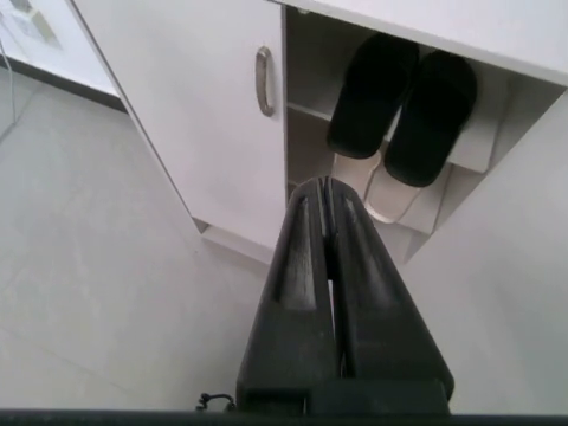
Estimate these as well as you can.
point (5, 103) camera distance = 139.8 centimeters
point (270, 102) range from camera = 49.2 centimeters
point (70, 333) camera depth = 110.9 centimeters
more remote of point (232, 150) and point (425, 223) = Point (425, 223)
